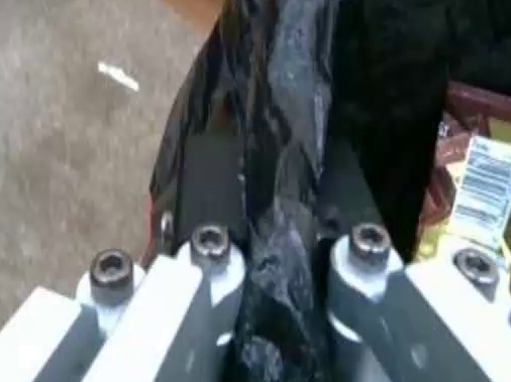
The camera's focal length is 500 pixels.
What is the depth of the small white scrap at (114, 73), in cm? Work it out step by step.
Physical span ~ 4.9 cm
Opposite edges: (97, 64), (139, 86)
Span in the image = sqrt((139 - 97)**2 + (86 - 64)**2) = 47 px
Distance from the camera = focal length * physical span / span in the image = 500 * 4.9 / 47 = 52.1 cm
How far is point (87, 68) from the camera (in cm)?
53.4
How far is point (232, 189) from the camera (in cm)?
10.6
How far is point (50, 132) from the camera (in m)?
0.475
